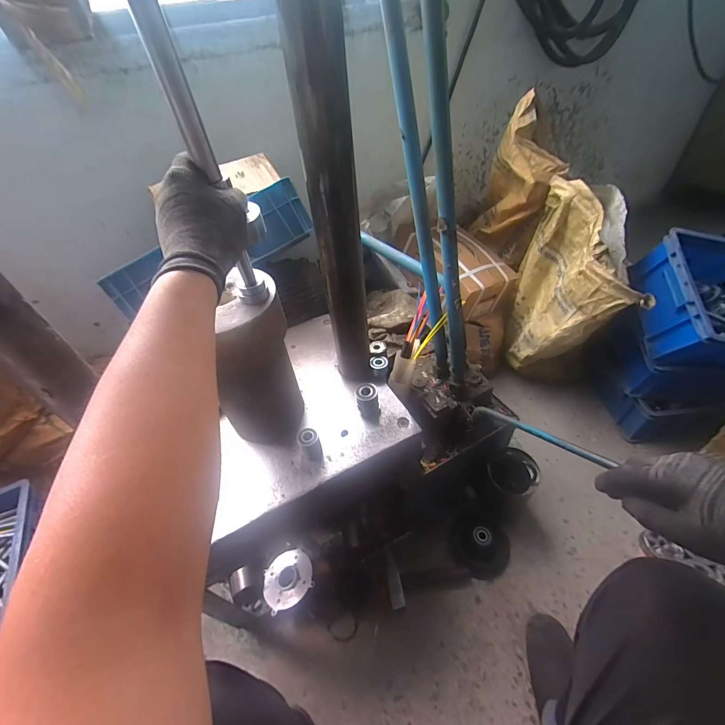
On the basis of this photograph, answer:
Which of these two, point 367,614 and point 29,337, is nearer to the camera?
point 29,337

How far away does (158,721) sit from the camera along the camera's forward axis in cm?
15.5

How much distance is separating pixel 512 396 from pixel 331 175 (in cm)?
101.6

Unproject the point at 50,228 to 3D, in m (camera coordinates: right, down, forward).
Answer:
(-0.722, -0.310, 0.814)

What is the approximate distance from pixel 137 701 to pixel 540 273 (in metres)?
1.144

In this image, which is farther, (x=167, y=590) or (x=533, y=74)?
(x=533, y=74)

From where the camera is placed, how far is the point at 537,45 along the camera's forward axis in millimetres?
1120

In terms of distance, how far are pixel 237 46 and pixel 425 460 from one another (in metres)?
0.999

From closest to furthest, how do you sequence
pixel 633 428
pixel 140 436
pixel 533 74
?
pixel 140 436, pixel 633 428, pixel 533 74

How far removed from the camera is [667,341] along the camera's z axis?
855 mm

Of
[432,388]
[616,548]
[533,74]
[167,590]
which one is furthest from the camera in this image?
[533,74]

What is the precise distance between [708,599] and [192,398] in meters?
0.546

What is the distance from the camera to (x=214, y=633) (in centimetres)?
80.2

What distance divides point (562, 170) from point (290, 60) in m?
0.797

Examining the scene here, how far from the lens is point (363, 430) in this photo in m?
0.617

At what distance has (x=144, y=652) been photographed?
16.3 cm

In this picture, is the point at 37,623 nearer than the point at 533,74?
Yes

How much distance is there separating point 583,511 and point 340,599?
0.660 m

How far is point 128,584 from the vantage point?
0.169 meters

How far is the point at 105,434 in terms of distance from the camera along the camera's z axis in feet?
0.665

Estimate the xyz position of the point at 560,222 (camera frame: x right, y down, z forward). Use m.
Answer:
(0.519, -0.366, 0.920)

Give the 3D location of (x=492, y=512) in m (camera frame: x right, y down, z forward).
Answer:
(0.336, 0.386, 0.908)

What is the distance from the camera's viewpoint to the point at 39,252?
2.727 ft
